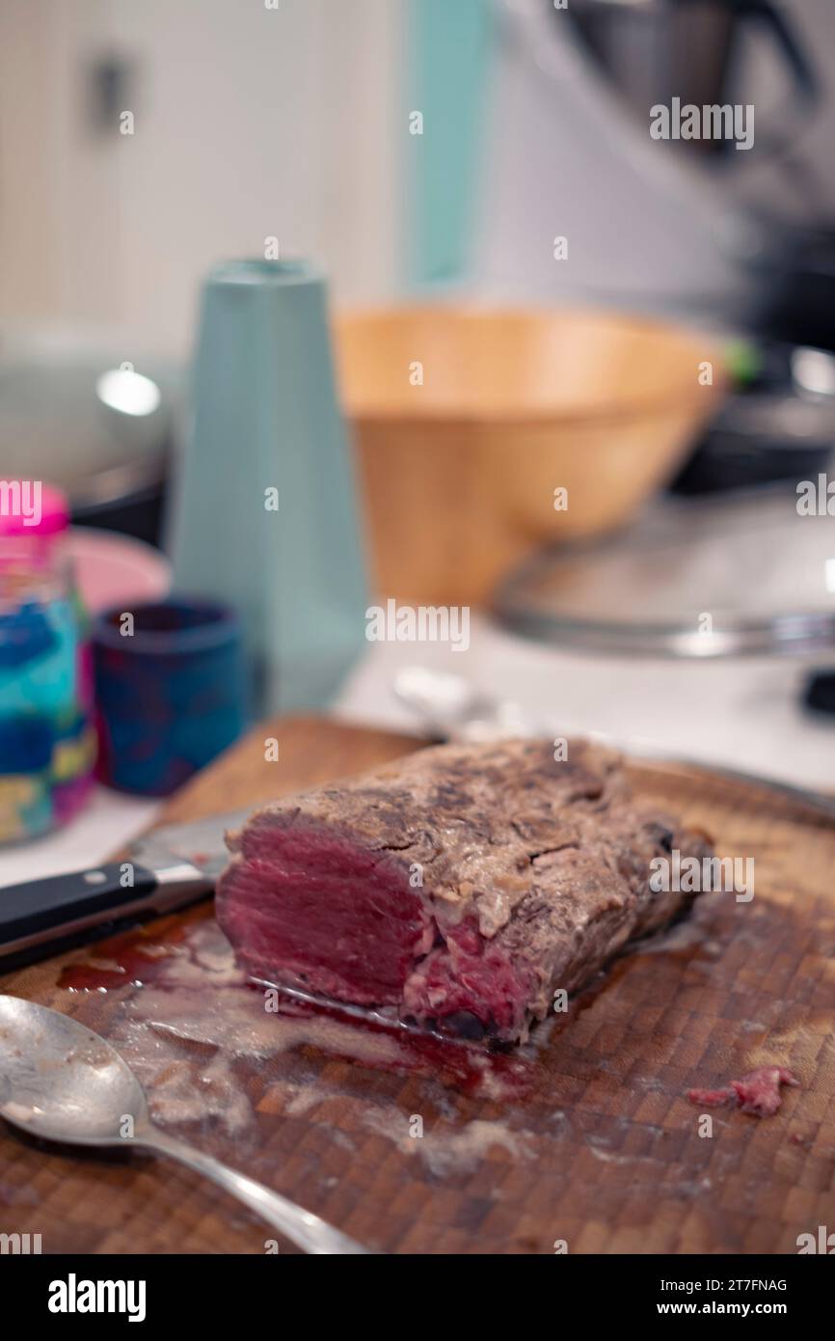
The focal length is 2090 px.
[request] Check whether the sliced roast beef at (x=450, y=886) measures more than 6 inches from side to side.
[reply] Nope
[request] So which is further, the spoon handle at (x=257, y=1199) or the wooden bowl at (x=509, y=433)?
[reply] wooden bowl
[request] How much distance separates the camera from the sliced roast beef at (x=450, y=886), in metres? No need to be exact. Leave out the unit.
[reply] 0.74
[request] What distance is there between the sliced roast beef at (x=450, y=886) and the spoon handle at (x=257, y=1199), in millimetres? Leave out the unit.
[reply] 144
